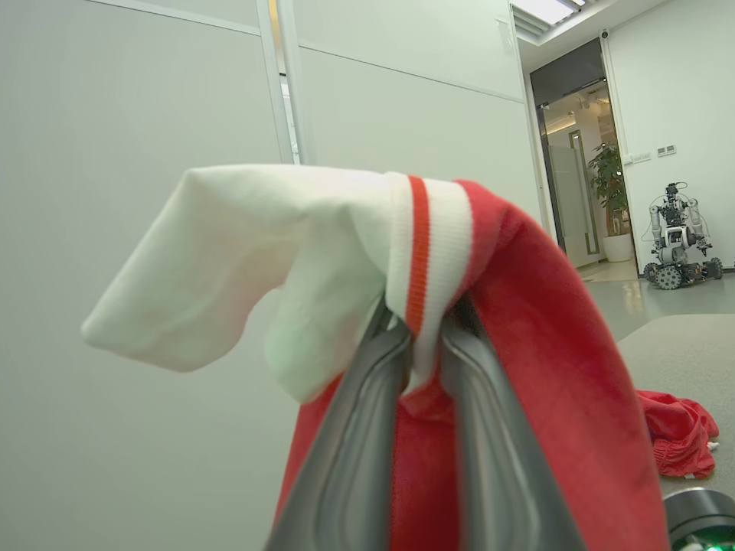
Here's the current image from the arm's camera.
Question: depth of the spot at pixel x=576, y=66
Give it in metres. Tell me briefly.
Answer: Its depth is about 3.74 metres.

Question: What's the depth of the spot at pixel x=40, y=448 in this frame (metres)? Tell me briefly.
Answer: The camera is 0.60 metres from the spot at pixel x=40, y=448.

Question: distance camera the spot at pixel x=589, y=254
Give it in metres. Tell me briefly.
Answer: Roughly 4.57 metres.

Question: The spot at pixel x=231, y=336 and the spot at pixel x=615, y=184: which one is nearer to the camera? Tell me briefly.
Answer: The spot at pixel x=231, y=336 is closer.

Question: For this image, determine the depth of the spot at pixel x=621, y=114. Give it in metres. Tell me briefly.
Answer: It's 3.46 metres away.

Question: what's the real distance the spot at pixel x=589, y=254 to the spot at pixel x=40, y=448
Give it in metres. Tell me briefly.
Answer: I get 5.25 metres.

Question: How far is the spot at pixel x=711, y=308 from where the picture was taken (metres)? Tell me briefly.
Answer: Its depth is about 2.31 metres.

